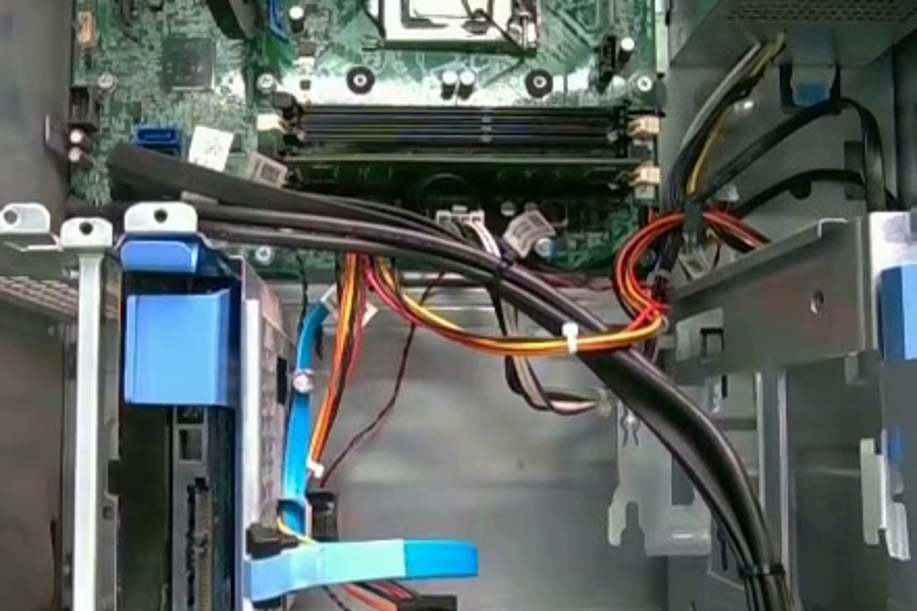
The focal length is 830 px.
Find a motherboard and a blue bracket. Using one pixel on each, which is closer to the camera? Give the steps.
Motherboard: at (429, 42), depth ≈ 33.7 cm
Blue bracket: at (333, 562), depth ≈ 16.4 cm
Compare the depths: 16.4 < 33.7
Closer to the camera: blue bracket
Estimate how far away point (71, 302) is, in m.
0.289
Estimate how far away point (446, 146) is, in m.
0.339
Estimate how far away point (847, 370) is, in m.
0.202
